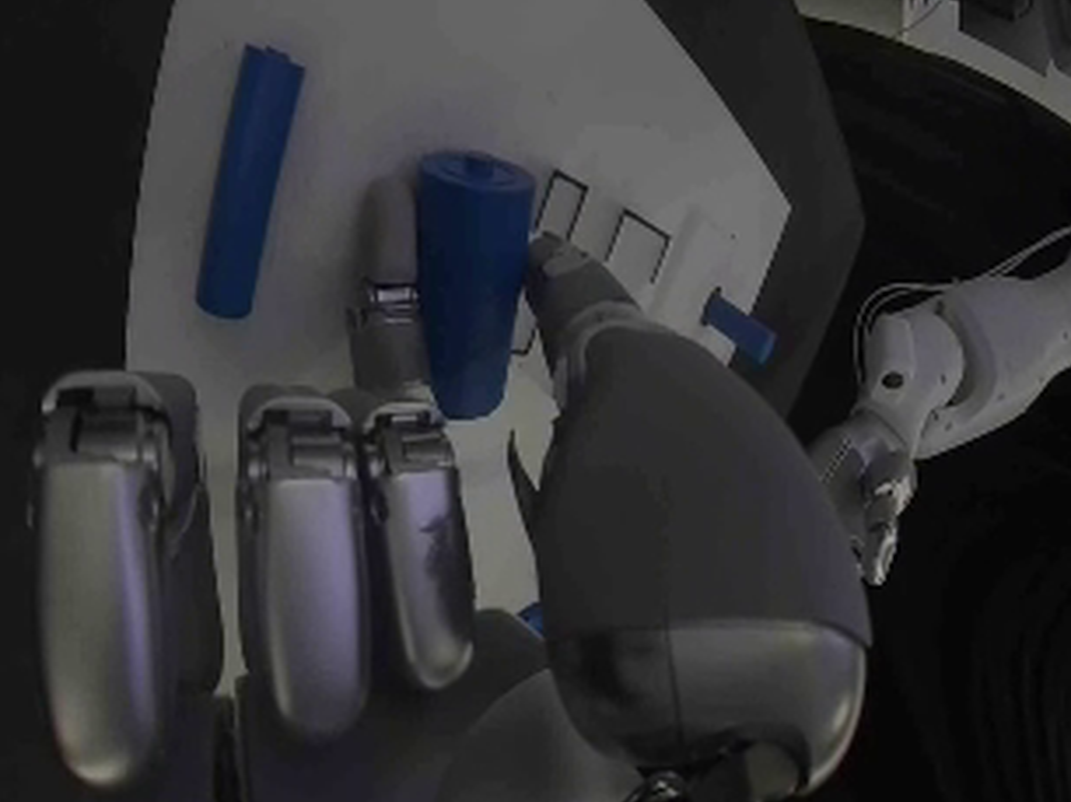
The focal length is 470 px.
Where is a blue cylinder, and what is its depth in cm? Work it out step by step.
Pixel: (470, 211)
Edge pixels: (421, 285), (519, 285)
Apparent size = 519 - 421 = 98 px
True size ≈ 2.5 cm
Distance = focal length * true size / apparent size = 470 * 2.5 / 98 = 12.0 cm
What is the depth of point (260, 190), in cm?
9.6
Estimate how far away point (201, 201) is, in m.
0.102
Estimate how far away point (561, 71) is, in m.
0.149
